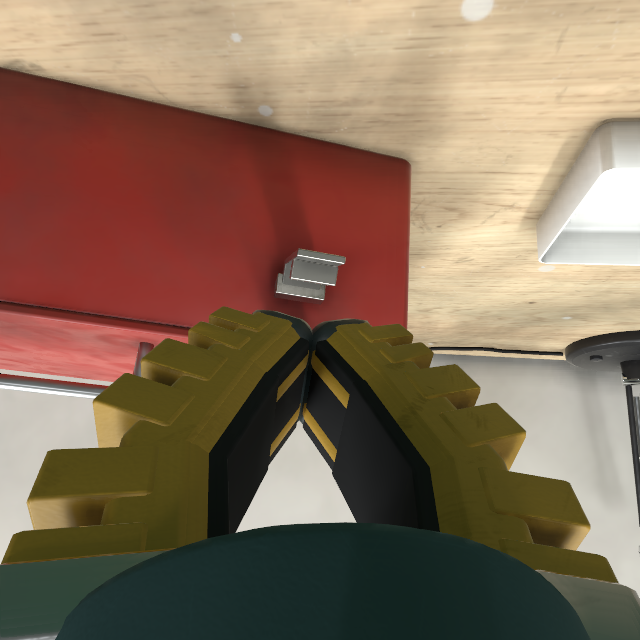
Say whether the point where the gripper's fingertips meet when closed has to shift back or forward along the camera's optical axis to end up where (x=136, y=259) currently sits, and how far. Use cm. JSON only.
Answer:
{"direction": "forward", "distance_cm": 13.0}

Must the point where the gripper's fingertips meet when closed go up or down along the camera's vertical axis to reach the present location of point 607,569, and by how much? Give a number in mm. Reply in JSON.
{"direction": "down", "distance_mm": 18}

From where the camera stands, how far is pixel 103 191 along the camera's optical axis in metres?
0.254

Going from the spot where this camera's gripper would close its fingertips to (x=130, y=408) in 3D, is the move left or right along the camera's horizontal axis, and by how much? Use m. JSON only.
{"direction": "left", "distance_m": 0.028}

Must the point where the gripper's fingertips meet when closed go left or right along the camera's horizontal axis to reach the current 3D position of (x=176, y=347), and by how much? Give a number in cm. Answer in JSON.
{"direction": "left", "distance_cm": 2.6}

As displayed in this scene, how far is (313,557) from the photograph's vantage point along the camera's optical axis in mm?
41

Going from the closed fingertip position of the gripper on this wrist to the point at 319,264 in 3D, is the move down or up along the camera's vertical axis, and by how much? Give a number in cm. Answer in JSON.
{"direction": "up", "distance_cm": 4.3}

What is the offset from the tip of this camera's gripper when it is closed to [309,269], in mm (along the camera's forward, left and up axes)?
(96, 1, 41)

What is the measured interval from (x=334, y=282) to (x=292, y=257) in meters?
0.023

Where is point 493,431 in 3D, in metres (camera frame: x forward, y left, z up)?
(0.085, -0.032, -0.021)

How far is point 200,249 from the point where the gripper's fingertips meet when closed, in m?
0.163

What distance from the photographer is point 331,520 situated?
72.7cm

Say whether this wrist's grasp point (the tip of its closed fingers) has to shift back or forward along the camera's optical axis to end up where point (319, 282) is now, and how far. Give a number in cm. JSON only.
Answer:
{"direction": "forward", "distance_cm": 9.8}

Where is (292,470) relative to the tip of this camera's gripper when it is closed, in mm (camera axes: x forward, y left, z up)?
(642, 42, -234)

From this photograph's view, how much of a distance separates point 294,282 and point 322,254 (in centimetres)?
5.4

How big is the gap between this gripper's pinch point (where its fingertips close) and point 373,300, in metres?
0.160

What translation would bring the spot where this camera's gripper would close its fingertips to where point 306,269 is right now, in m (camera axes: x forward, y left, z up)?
(0.096, 0.003, 0.041)

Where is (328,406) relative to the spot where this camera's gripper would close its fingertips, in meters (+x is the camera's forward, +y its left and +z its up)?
(-0.008, -0.006, -0.004)

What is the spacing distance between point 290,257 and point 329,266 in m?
0.022

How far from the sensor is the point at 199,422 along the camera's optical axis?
0.254 ft
